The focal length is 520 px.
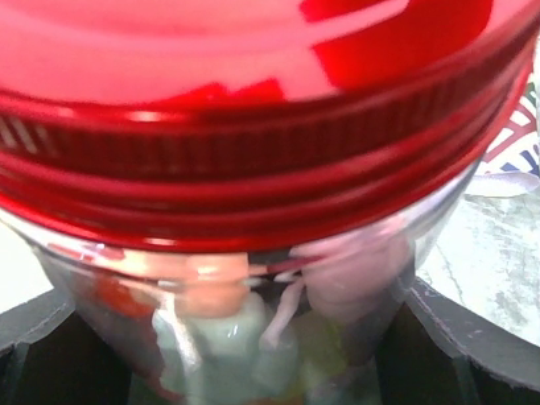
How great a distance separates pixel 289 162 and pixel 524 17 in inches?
0.90

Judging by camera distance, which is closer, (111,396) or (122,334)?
(122,334)

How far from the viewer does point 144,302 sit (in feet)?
0.204

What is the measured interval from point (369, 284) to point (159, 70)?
0.041 meters

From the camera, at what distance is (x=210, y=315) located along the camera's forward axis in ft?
0.202

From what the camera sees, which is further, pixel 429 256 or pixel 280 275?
pixel 429 256

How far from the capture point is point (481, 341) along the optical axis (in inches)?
3.24

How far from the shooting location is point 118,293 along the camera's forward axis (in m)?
0.062

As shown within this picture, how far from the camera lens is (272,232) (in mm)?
48

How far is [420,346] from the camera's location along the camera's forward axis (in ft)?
0.308

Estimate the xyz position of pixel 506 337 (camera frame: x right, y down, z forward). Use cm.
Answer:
(3.9, 2.2, 8.5)

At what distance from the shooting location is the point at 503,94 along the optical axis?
48 millimetres

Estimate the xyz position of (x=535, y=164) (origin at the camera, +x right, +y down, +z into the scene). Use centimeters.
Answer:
(8.2, -1.2, 15.6)

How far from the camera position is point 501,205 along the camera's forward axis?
6.52 inches

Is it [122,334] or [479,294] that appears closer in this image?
[122,334]

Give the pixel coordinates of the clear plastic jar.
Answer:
(258, 342)

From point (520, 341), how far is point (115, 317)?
64mm

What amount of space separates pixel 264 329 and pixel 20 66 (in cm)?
4.2
